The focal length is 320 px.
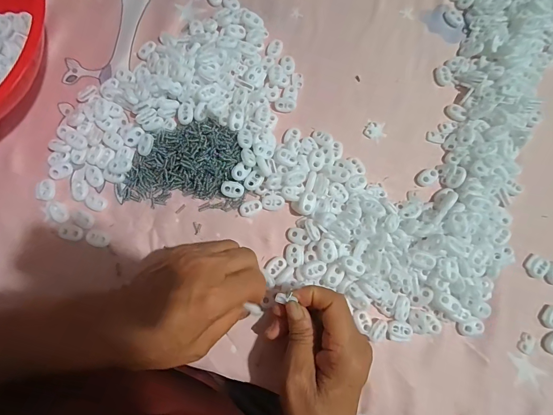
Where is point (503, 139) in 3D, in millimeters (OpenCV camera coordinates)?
(226, -68, 345)

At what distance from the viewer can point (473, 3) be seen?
1.266 feet

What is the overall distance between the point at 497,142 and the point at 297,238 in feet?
0.735

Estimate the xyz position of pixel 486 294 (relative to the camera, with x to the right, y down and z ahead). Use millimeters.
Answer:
(194, 82, 318)

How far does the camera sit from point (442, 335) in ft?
1.042

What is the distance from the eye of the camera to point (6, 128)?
0.306 meters

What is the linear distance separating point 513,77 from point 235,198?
12.25 inches

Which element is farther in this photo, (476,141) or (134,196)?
(476,141)

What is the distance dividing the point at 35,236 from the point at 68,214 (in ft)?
0.119

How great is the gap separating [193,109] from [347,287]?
9.11 inches

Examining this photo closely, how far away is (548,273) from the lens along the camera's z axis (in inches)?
13.09

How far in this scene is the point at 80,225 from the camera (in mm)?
296

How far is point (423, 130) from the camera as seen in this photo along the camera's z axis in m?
0.359

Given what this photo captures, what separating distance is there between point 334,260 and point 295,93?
0.588ft

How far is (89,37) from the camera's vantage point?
339 mm

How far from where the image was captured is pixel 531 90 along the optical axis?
1.178 feet

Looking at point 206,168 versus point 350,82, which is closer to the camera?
point 206,168

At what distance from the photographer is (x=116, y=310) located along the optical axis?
209 millimetres

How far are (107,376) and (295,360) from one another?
15.7 centimetres

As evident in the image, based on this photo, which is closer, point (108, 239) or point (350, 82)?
point (108, 239)

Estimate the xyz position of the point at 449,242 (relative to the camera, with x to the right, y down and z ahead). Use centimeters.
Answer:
(15.5, 3.1, 30.8)
